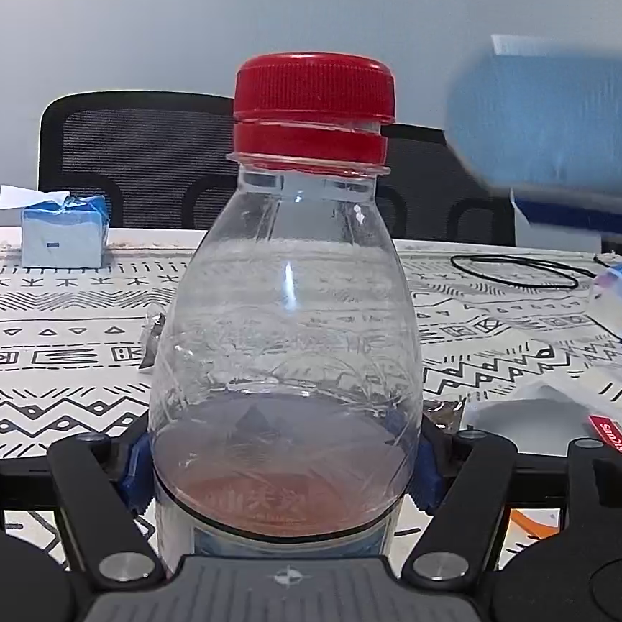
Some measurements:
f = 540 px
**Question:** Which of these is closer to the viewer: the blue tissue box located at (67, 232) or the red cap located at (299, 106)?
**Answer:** The red cap.

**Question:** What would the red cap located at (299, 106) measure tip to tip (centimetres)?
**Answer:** around 3.0 centimetres

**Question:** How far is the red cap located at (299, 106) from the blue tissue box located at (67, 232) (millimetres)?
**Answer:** They're about 548 millimetres apart.

